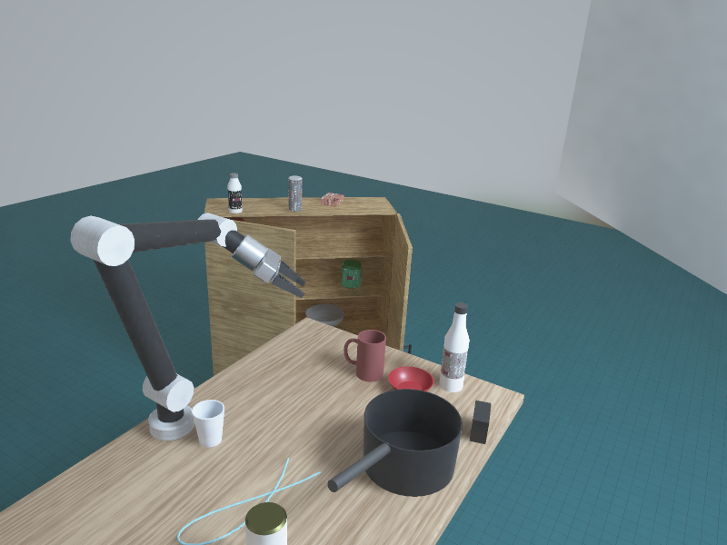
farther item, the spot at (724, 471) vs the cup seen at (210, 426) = The spot at (724, 471)
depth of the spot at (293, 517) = 1.08m
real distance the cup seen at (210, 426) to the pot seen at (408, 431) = 0.43m
